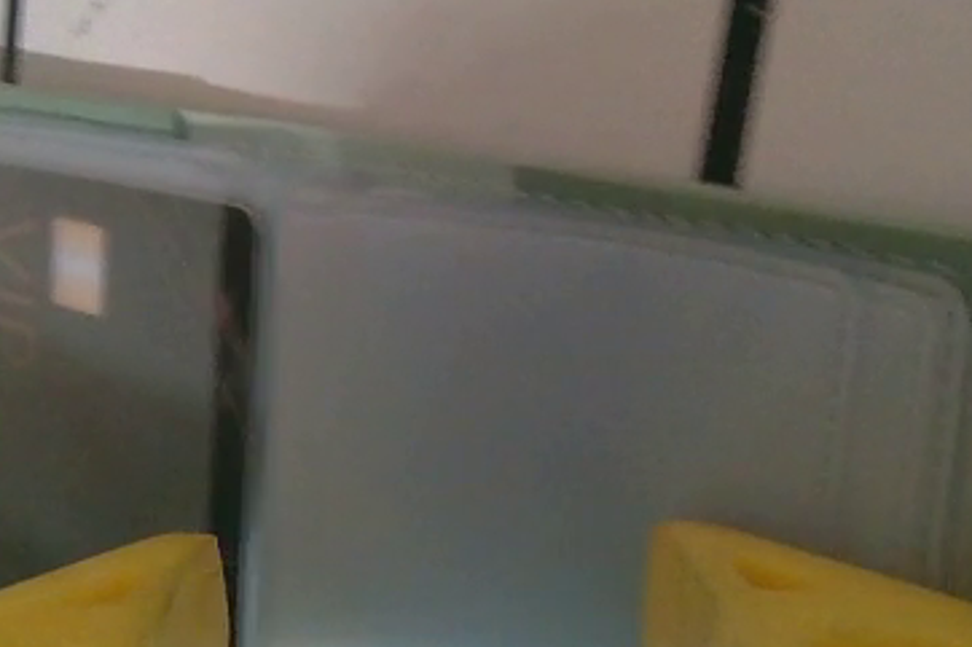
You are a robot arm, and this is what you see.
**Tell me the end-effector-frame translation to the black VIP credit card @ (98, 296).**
Left: 0.040 m / up: 0.004 m / forward: 0.040 m.

